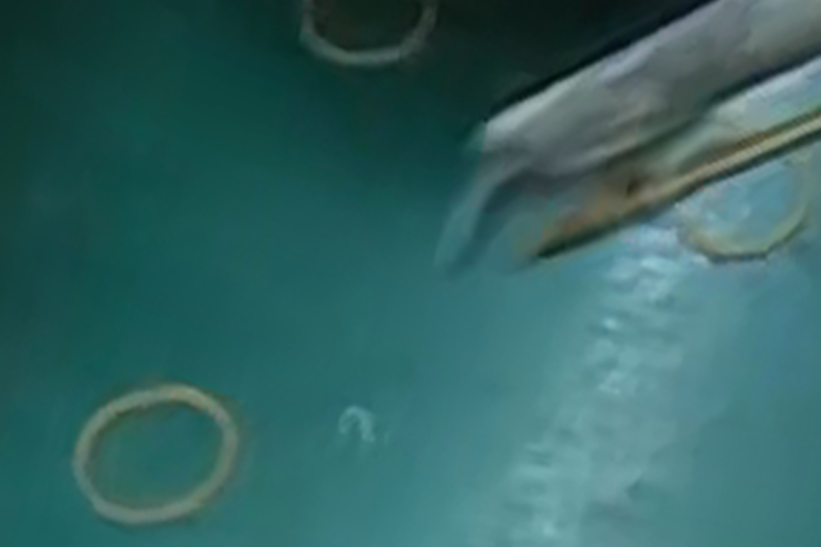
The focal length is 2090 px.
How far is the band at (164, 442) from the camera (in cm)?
39.7
